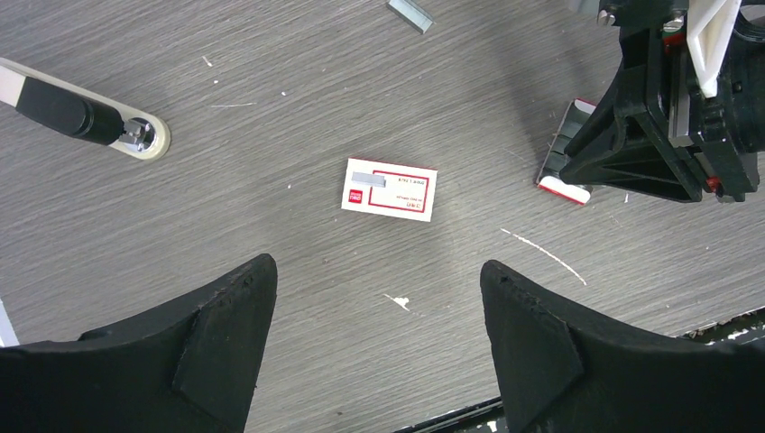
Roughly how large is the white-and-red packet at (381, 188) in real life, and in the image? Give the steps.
Actual size ≈ 6.8 cm
Endpoints: (345, 183), (434, 196)
Size in pixels = √((434 - 345)² + (196 - 183)²) = 90 px
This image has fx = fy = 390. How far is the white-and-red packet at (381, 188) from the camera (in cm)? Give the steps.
Depth = focal length × actual size / size in pixels = 390 × 6.8 / 90 = 29.5 cm
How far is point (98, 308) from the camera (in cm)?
32.5
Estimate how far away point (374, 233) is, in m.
0.309
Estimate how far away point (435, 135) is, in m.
0.302
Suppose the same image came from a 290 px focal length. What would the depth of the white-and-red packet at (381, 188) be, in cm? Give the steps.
Depth = focal length × actual size / size in pixels = 290 × 6.8 / 90 = 21.9 cm
